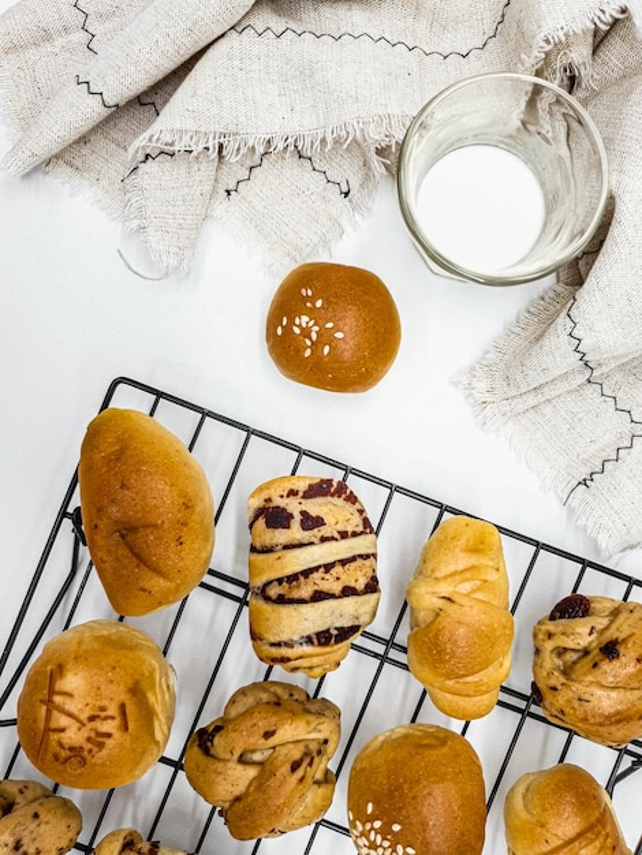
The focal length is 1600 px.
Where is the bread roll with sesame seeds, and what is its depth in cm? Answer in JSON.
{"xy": [333, 327], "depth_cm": 66.5}
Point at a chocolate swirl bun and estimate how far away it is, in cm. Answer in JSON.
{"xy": [309, 572], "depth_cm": 63.9}
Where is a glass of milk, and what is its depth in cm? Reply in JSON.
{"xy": [501, 179], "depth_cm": 68.8}
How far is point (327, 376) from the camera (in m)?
0.671
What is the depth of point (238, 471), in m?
0.700
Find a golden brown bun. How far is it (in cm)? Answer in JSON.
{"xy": [144, 511], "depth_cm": 62.6}
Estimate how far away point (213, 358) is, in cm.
70.4
